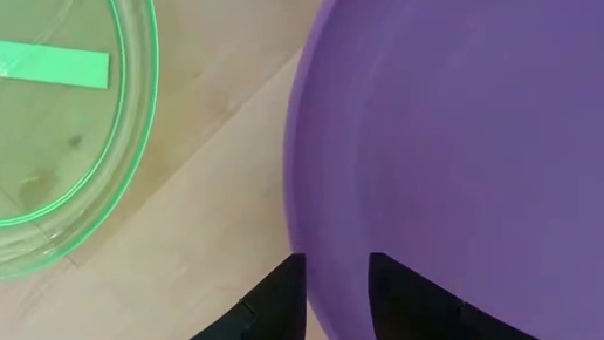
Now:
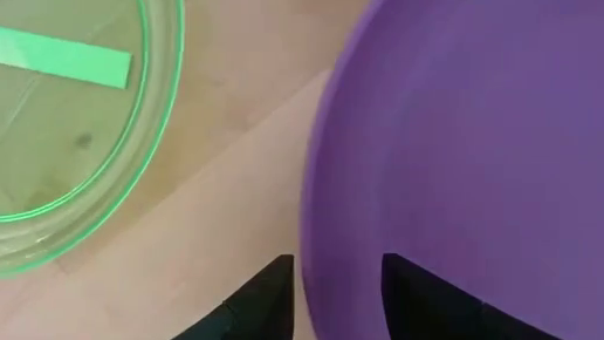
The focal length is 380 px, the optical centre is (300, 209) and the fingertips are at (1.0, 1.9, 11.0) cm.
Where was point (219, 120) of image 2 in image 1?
[200, 109]
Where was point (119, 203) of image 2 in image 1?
[119, 198]
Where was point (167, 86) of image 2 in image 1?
[148, 82]
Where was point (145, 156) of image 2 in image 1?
[137, 151]
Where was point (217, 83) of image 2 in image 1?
[194, 75]
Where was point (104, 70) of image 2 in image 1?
[84, 72]
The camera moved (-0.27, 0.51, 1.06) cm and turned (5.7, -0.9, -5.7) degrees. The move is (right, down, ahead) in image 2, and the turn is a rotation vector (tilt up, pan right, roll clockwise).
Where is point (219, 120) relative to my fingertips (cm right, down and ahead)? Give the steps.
Same point in image 1: (200, 109)
Lens distortion: small
Without the rotation = (200, 109) rotated by (-5.7, 0.9, 5.7) degrees = (217, 140)
Parallax in y = 140 - 120 = 20 px
Pixels from centre = 140 - 209 = -69 px
Depth = (focal length * move down - pixels from centre * move ahead) / parallax = (380 * 0.51 - (-69) * 1.06) / 20 = (193.8 - (-73.14)) / 20 = 266.94 / 20 = 13.3 cm
Right of the camera = (x - centre x) * depth / focal length = (219 - 300) * 13.3 / 380 = -2.8 cm
Down from the camera = (y - centre y) * depth / focal length = (120 - 209) * 13.3 / 380 = -3.1 cm
Offset = (right, down, depth) - fingertips = (-2.8, -3.1, 13.3) - (1.0, 1.9, 11.0) = (-3.8, -5.0, 2.3) cm
Between the fingers? no
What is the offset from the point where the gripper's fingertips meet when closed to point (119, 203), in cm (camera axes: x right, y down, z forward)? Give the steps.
Same point in image 1: (119, 198)
Lens distortion: small
Without the rotation = (119, 198) rotated by (-5.7, 0.9, 5.7) degrees = (126, 218)
Parallax in y = 218 - 203 = 15 px
Pixels from centre = 218 - 209 = 9 px
Depth = (focal length * move down - pixels from centre * move ahead) / parallax = (380 * 0.51 - 9 * 1.06) / 15 = (193.8 - 9.54) / 15 = 184.26 / 15 = 12.3 cm
Right of the camera = (x - centre x) * depth / focal length = (119 - 300) * 12.3 / 380 = -5.9 cm
Down from the camera = (y - centre y) * depth / focal length = (203 - 209) * 12.3 / 380 = -0.2 cm
Offset = (right, down, depth) - fingertips = (-5.9, -0.2, 12.3) - (1.0, 1.9, 11.0) = (-6.9, -2.1, 1.3) cm
Between the fingers? no
